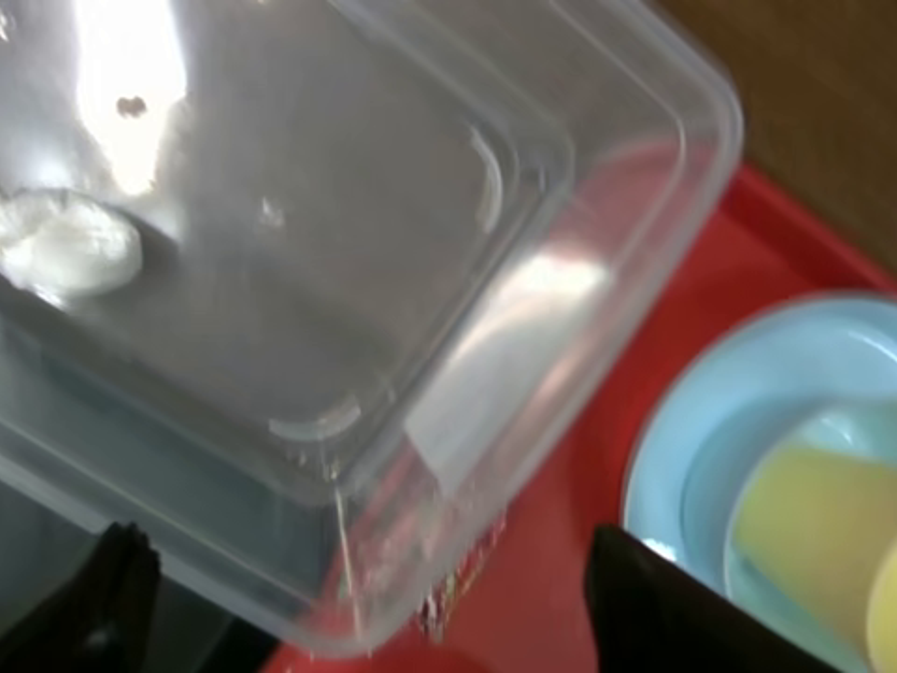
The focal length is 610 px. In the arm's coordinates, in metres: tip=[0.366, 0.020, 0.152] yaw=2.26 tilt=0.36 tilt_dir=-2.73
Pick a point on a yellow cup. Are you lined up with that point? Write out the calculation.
Yellow cup: at (828, 507)
Spot straight below the gripper: (331, 375)
Error right in the image ≈ 0.177 m
Error up in the image ≈ -0.040 m
Image right, in the arm's axes = (cos(yaw), sin(yaw)) = (cos(2.26), sin(2.26)) = (-0.636, 0.772)
Image up, in the arm's axes = (-sin(yaw), cos(yaw)) = (-0.772, -0.636)
Move = error right · image right + error up · image up = 0.177 · (-0.636, 0.772) + (-0.040) · (-0.772, -0.636) = (-0.082, 0.162) m
Target = tip + move = (0.366, 0.020) + (-0.082, 0.162) = (0.284, 0.182) m
Length of the move = √((-0.082)² + 0.162²) = 0.182 m
Lined up (within 0.02 m)? 0.182 ≥ 0.02, so no
